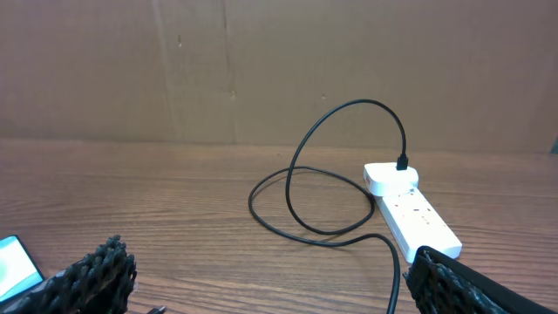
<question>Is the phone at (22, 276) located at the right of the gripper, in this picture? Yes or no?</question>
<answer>no</answer>
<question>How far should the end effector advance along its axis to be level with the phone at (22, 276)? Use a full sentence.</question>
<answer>For the fingertips to be even with the phone at (22, 276), the arm must advance 153 mm.</answer>
